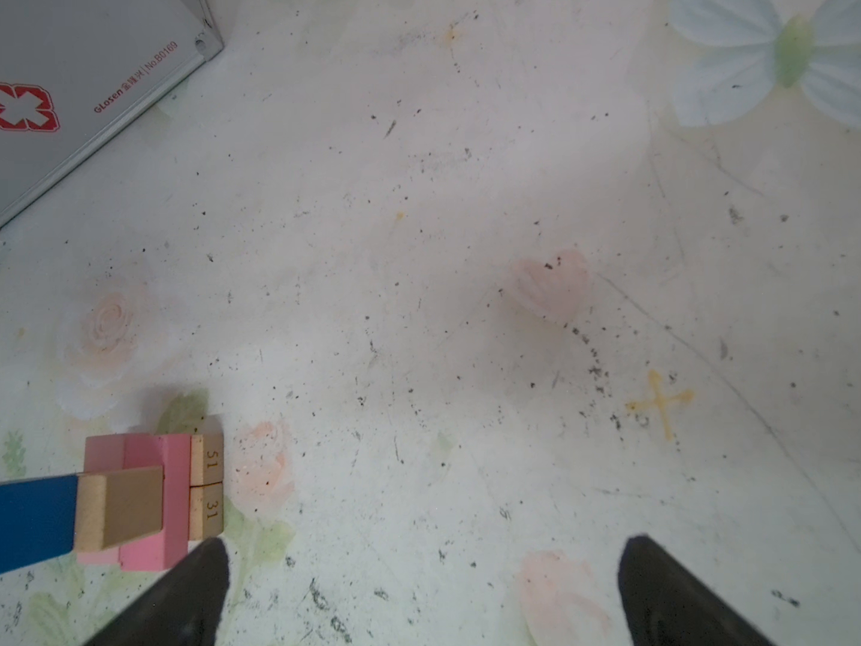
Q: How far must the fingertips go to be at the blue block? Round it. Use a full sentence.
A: Measured at the fingertips, my distance to the blue block is 7 in.
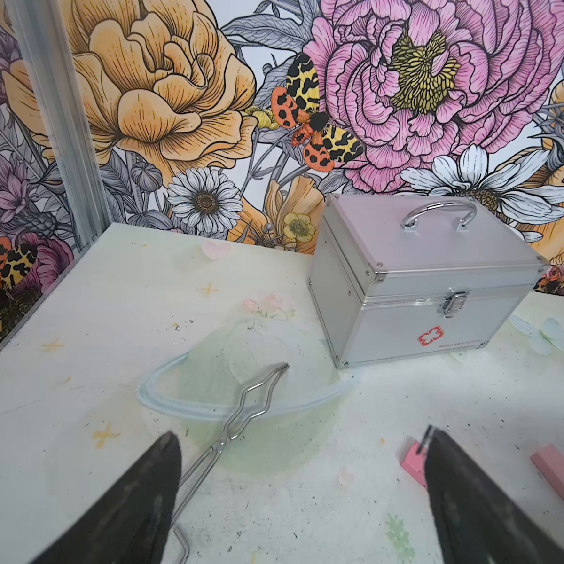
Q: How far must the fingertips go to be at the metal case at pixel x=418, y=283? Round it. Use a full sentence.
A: Measured at the fingertips, my distance to the metal case is 11 in.
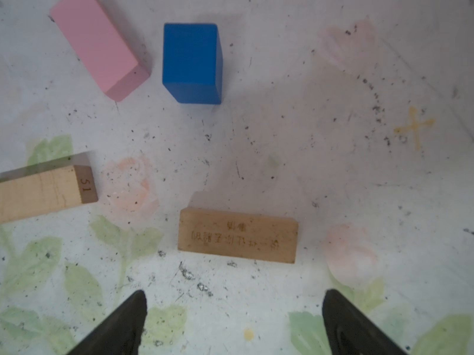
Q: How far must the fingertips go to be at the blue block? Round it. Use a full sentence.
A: Measured at the fingertips, my distance to the blue block is 4 in.
